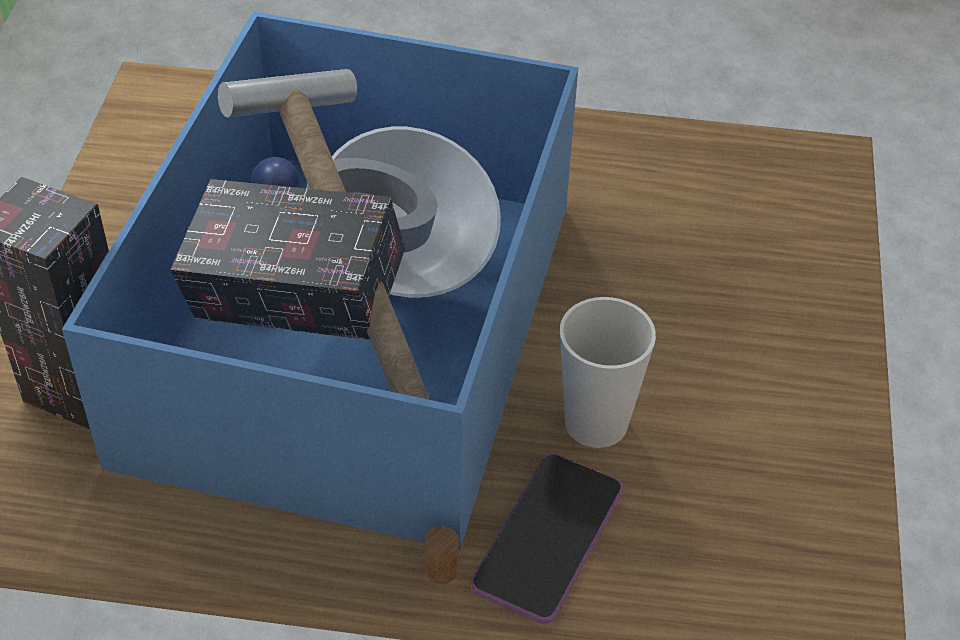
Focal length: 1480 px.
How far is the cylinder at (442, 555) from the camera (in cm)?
119.4
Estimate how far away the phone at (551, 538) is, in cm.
118.1
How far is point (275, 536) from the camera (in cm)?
115.7
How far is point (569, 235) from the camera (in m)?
1.39
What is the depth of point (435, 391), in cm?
125.6
